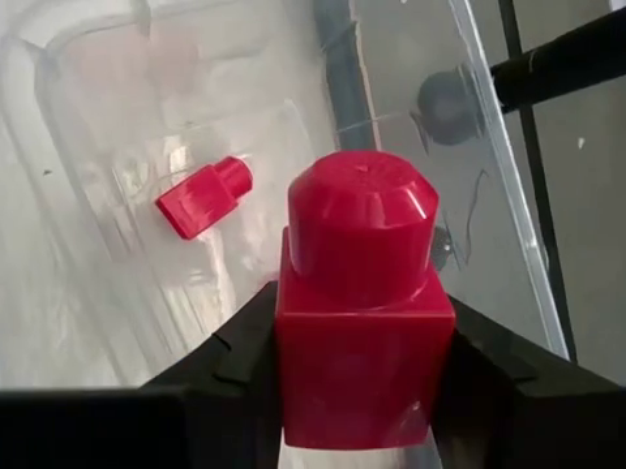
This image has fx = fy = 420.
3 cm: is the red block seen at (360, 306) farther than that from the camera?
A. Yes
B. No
A
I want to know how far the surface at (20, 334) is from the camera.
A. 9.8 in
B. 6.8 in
A
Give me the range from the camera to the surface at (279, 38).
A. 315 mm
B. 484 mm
A
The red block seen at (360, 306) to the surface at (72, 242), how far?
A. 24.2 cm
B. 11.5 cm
A
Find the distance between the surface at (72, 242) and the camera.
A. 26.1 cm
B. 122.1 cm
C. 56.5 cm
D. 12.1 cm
A
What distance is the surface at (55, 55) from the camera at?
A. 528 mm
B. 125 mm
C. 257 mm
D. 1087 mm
C
